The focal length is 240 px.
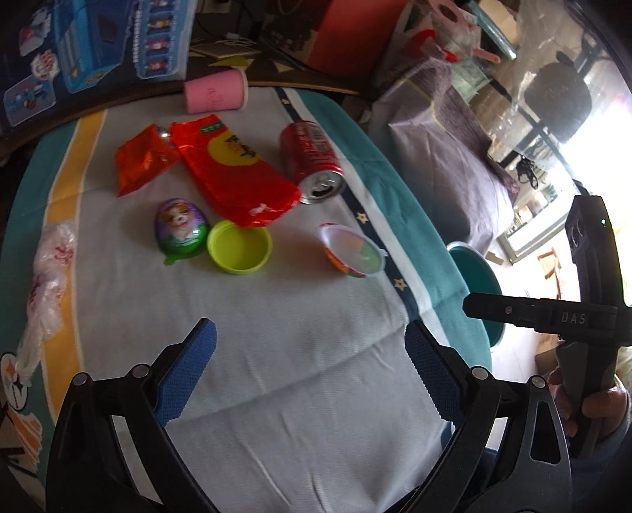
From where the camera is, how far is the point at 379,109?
1.608 feet

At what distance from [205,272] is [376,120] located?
52.7cm

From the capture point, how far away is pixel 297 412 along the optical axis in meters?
0.162

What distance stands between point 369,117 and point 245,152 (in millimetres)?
415

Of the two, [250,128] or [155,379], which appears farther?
[250,128]

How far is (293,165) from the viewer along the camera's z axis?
0.787 feet

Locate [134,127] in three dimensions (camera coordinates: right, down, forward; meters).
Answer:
(-0.247, -0.183, 0.241)

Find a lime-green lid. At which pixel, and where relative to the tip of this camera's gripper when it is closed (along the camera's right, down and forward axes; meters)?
(240, 248), offset (-0.062, -0.042, 0.083)

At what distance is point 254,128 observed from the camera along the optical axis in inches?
12.05

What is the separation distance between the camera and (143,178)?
0.188 metres

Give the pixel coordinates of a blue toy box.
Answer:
(91, 43)

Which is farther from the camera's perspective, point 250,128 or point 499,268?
point 499,268

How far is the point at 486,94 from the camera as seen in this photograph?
67.0 centimetres

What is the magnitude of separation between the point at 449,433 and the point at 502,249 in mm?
1813

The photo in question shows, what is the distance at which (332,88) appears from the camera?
43.3 centimetres

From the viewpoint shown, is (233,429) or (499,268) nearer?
(233,429)

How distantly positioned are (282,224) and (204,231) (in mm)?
79

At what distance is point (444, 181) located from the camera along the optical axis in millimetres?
466

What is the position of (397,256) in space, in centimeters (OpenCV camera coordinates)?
(10.5, 0.0, 27.4)
